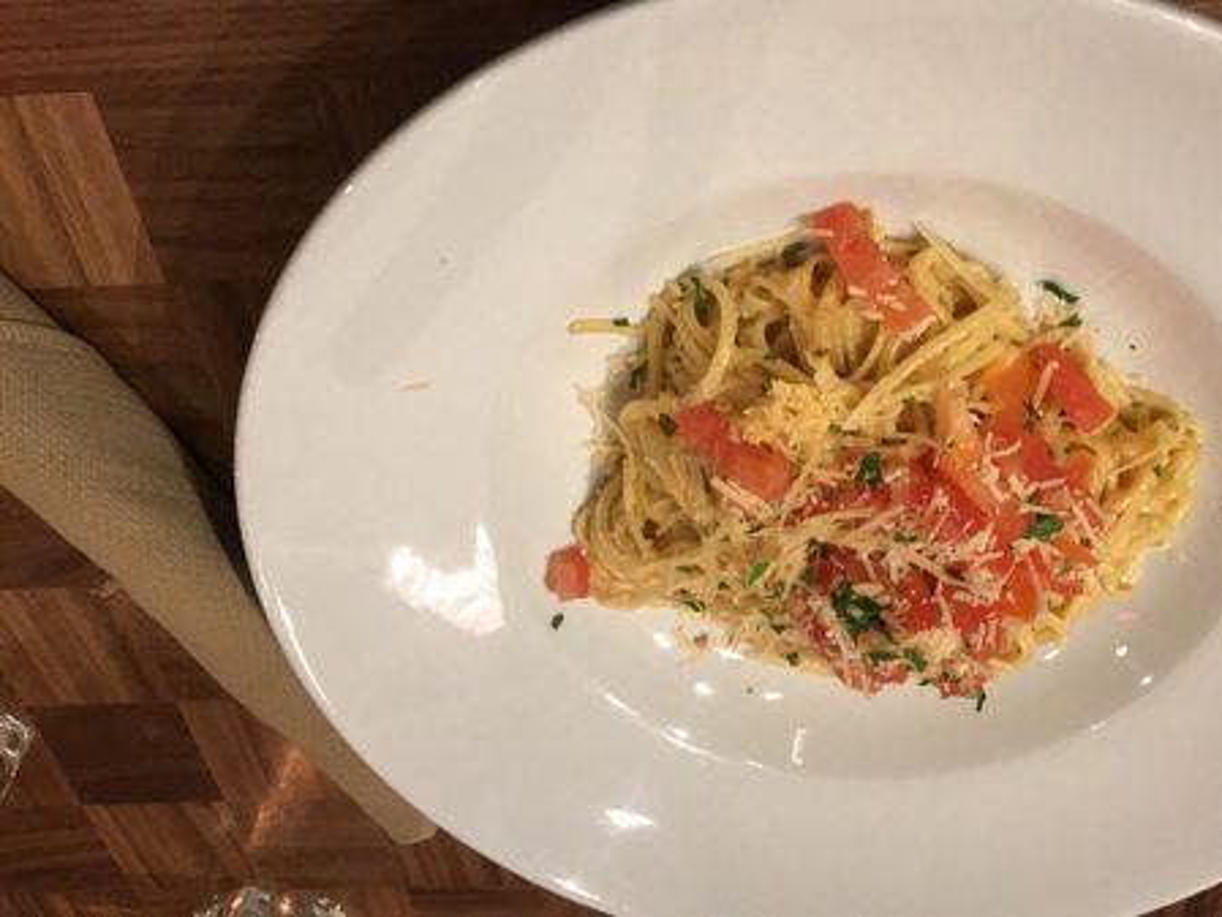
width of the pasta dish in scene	0.150 meters
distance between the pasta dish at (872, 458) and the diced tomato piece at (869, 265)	0.052 meters
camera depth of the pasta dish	0.479 meters
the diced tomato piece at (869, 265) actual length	0.035 meters
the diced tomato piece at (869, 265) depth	0.454 meters
